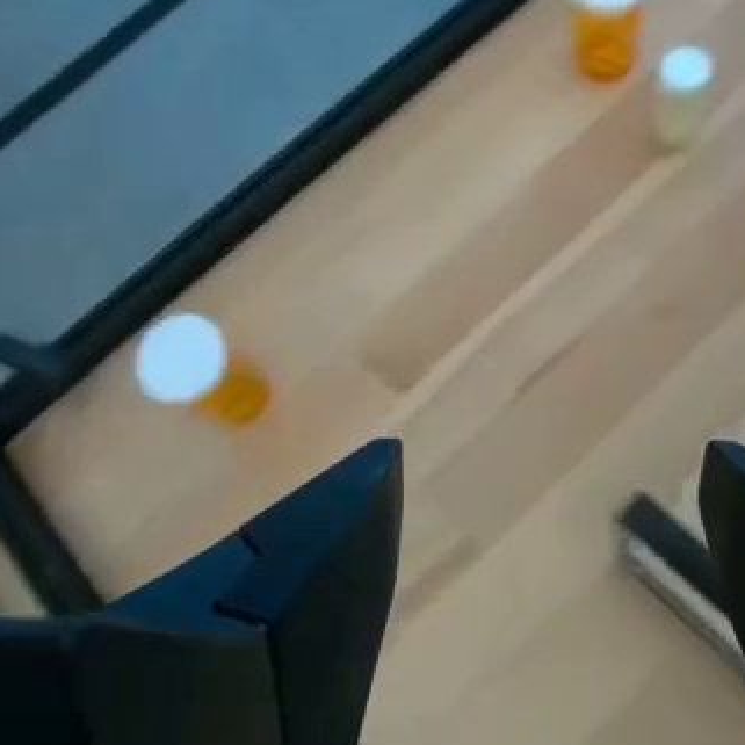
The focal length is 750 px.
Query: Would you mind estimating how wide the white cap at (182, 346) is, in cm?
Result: 4.6 cm.
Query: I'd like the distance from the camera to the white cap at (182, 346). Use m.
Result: 0.371 m.
